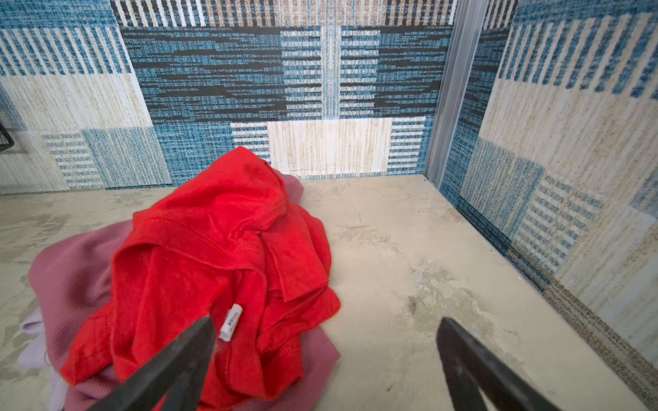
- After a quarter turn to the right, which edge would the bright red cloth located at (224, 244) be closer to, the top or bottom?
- Top
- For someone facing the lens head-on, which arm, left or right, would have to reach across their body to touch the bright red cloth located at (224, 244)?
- Left
